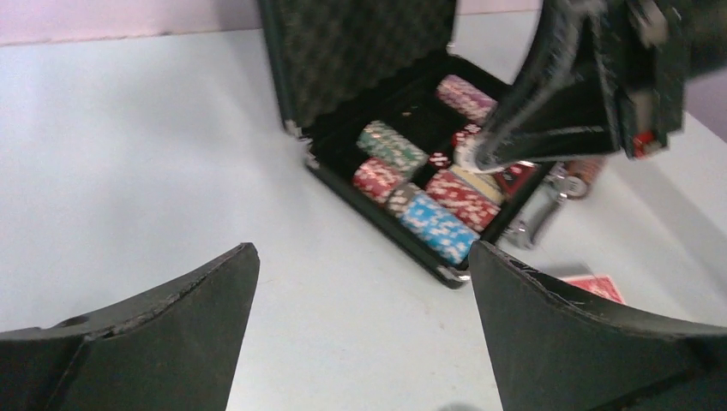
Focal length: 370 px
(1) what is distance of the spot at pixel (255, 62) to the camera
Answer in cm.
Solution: 49.7 centimeters, roughly.
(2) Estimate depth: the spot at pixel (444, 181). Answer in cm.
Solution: Looks like 36.5 centimeters.
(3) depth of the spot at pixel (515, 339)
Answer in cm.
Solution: It's 10.3 centimeters away.
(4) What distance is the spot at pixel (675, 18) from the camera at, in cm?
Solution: About 12.8 centimeters from the camera.
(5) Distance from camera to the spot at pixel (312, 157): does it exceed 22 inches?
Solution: No
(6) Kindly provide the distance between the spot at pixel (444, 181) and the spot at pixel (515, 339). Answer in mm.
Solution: About 271 millimeters, straight-line.
